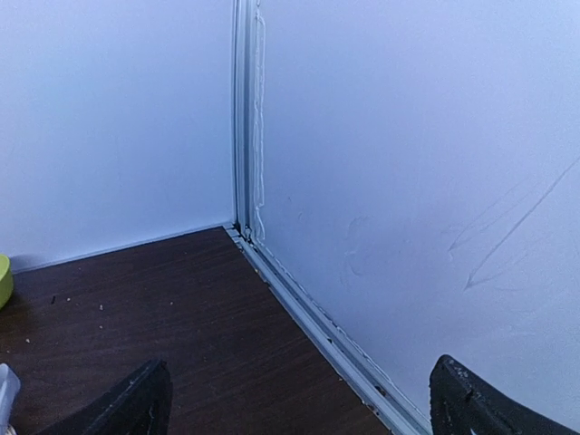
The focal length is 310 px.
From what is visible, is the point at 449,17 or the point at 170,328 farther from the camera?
the point at 170,328

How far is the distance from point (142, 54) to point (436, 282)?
1.557ft

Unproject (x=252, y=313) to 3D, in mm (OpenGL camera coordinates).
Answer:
(-50, -117, -354)

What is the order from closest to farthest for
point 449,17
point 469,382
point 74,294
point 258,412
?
point 469,382
point 449,17
point 258,412
point 74,294

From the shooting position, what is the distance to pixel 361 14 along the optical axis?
24.7cm

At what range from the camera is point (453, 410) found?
0.242 ft

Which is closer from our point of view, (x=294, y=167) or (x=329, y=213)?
(x=329, y=213)

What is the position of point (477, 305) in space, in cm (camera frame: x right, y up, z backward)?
(14.5, -7.2, -20.8)

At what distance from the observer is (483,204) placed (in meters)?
0.19

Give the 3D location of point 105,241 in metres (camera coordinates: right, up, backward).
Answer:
(-0.321, -0.044, -0.454)

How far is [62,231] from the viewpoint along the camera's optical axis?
0.40 m

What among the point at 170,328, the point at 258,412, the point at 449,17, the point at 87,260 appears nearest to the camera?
the point at 449,17

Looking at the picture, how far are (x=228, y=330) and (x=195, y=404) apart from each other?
10.1cm

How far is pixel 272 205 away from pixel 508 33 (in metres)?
0.40

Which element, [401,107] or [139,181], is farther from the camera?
[139,181]

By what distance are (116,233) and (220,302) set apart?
24.4 cm

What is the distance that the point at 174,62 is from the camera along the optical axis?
40.5cm

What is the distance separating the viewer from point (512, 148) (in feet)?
0.54

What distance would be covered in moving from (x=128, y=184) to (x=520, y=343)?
0.53m

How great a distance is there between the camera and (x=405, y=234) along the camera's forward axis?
26.8cm

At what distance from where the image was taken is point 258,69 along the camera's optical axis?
43.7 cm

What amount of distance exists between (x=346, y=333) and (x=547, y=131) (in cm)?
32.1

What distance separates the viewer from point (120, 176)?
1.413 feet
